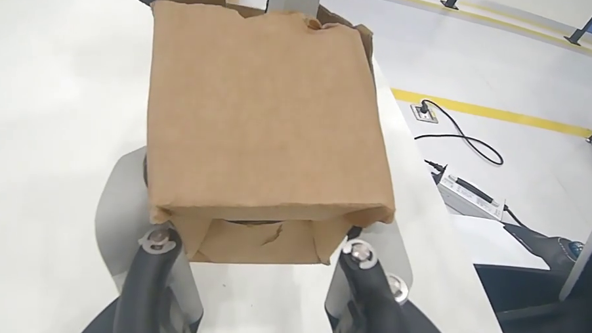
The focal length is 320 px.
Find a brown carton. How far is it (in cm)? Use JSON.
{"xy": [266, 146], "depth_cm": 9.1}
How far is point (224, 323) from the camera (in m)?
0.21
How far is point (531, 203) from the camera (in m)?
1.32
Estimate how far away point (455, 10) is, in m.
2.80
